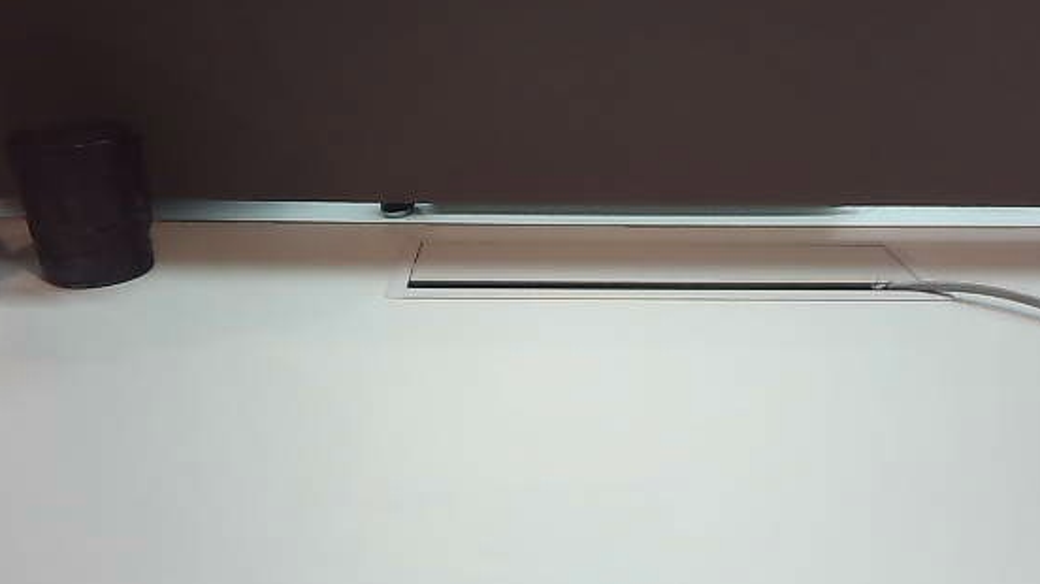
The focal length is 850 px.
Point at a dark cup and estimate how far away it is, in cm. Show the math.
Location: (80, 172)
Edge pixels: (71, 126), (96, 284)
Span in the image = √((96 − 71)² + (284 − 126)²) = 160 px
True span ≈ 10.8 cm
Depth = focal length × true span / span in the image = 850 × 10.8 / 160 = 57.4 cm
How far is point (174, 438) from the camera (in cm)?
43.7
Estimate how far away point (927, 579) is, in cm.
35.2
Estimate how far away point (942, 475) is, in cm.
41.7
